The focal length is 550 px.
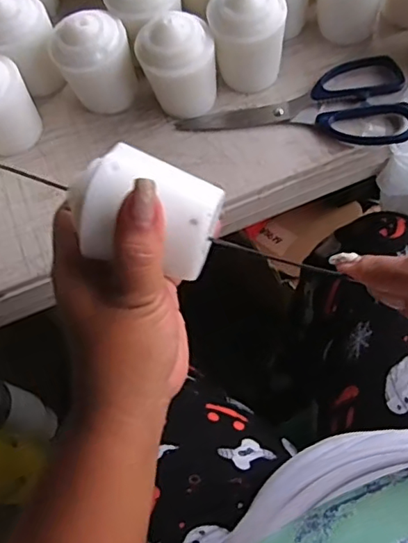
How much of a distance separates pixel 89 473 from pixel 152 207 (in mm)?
135

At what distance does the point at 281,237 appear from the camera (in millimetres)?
1007

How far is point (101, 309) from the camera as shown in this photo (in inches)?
10.16

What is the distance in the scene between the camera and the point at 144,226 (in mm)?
240

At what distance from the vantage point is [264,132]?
0.442 m

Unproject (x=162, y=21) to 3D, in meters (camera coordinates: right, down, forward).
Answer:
(-0.026, -0.174, 0.397)

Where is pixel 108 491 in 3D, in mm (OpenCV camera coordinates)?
(-46, 109, 275)

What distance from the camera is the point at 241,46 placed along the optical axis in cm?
41.0

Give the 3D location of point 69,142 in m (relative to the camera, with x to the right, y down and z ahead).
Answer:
(-0.104, -0.102, 0.459)

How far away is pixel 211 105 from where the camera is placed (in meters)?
0.449

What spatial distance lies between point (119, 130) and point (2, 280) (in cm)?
14.8

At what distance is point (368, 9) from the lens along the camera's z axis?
16.82 inches

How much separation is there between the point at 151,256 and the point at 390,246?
0.365 m

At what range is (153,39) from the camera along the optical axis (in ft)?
1.325

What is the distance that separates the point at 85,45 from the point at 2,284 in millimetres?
181

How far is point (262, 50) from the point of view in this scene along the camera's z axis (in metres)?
0.421

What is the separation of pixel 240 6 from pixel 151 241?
0.779 feet
